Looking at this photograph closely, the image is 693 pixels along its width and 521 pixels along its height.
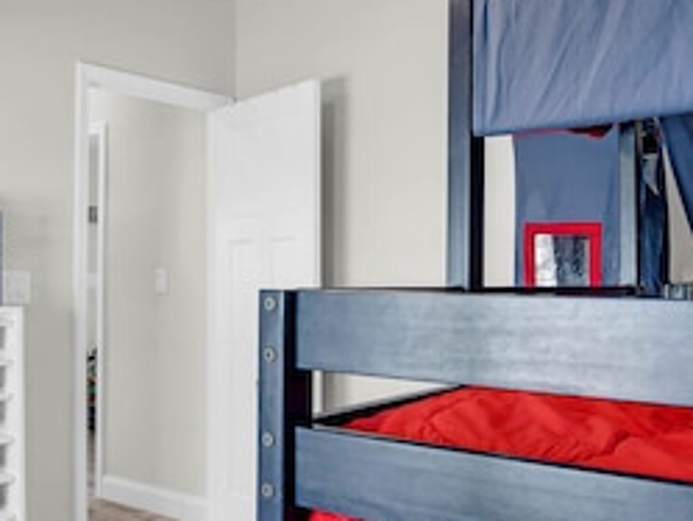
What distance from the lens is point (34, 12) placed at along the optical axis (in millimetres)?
3259

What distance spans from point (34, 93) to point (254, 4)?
3.87 ft

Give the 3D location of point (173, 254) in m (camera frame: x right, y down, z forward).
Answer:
(-0.85, -0.03, 4.26)

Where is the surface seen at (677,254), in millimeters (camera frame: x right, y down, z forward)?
(1044, -17, 2773)

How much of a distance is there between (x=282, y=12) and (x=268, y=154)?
2.21 ft

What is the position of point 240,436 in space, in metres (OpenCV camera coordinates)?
(-0.46, 0.76, 3.76)

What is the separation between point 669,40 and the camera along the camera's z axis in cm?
155

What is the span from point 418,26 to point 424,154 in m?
0.50

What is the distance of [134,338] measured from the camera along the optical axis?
440 centimetres

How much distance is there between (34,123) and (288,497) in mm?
2443

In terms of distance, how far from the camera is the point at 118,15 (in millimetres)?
3542

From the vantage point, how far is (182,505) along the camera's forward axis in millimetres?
4191

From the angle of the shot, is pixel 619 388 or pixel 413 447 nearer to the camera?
pixel 619 388

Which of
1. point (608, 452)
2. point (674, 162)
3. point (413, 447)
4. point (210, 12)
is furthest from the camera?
point (210, 12)

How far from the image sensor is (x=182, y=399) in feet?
13.8

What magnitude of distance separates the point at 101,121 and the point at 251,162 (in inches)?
50.7

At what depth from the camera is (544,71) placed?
1730 mm

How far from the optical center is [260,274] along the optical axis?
3746mm

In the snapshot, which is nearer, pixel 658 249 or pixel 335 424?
pixel 335 424

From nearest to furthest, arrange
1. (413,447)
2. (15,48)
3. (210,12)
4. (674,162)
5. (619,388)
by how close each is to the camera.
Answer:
(619,388) → (413,447) → (674,162) → (15,48) → (210,12)

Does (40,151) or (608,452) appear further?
(40,151)

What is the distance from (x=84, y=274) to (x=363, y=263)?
111 centimetres

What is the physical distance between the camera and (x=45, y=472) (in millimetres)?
3256
